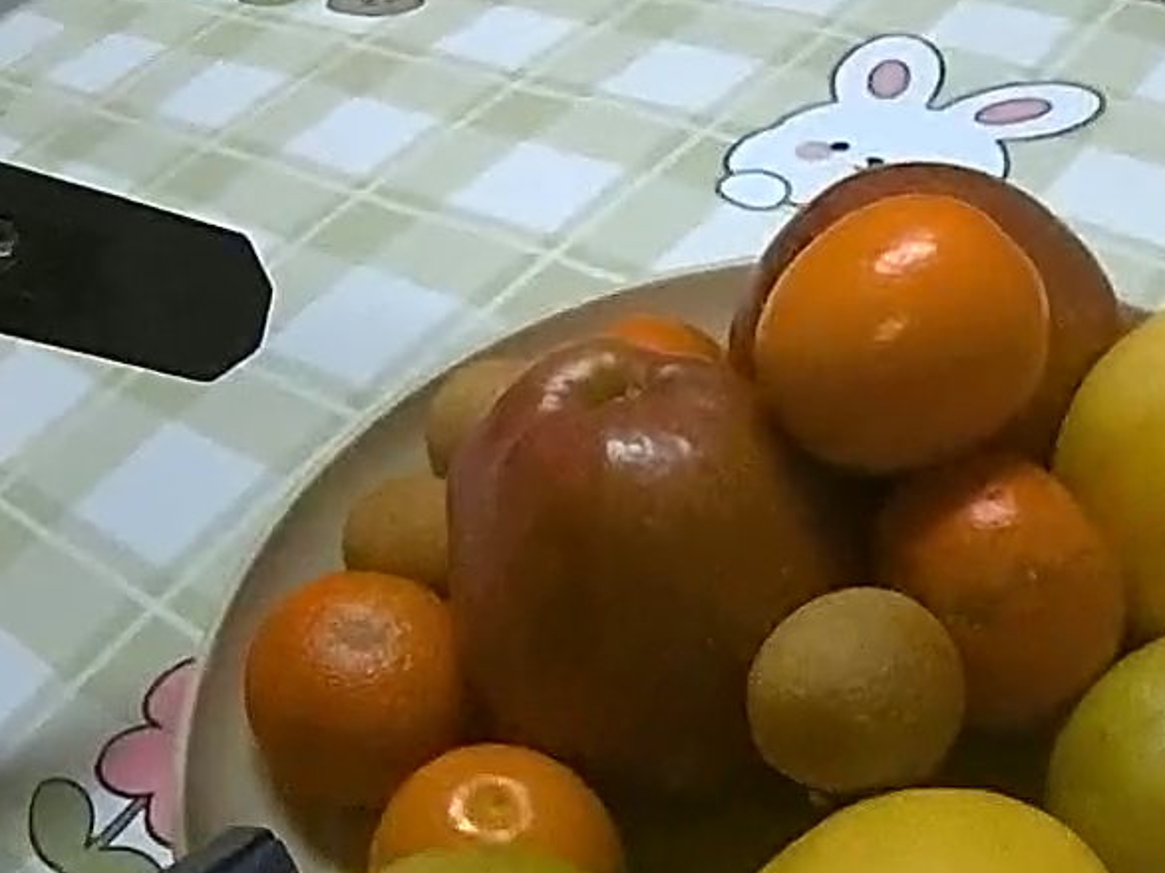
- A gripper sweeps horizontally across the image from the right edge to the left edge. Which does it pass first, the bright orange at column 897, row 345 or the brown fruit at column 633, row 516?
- the bright orange
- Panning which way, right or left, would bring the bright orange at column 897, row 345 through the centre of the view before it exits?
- right
